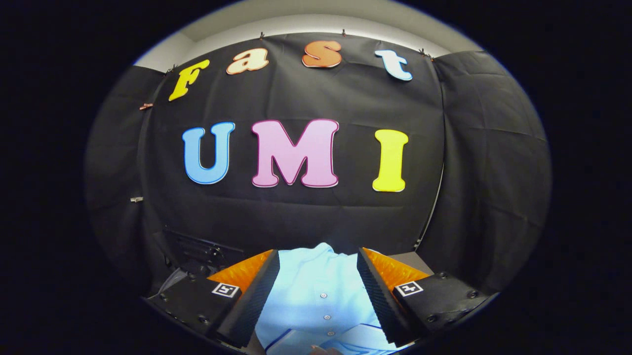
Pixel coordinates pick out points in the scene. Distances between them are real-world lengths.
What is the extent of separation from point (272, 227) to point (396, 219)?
0.53 meters

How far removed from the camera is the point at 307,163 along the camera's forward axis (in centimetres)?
58.3

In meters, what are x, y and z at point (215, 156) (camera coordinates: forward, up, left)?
(0.570, 0.118, 0.454)

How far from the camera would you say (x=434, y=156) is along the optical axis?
595 mm

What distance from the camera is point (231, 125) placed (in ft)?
1.83

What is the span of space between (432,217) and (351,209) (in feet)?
1.49

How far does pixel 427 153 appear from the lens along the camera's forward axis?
592 millimetres

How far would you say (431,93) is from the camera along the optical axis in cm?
54.5

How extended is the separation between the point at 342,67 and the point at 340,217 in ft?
2.50

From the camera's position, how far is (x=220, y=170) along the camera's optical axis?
57.7cm

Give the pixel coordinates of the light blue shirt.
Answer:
(316, 296)

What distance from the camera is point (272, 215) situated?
1.957ft

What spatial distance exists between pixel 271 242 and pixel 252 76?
2.859 ft

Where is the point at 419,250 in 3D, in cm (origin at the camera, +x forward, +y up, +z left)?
(65.2, -44.0, -54.0)

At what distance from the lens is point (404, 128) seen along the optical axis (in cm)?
57.8
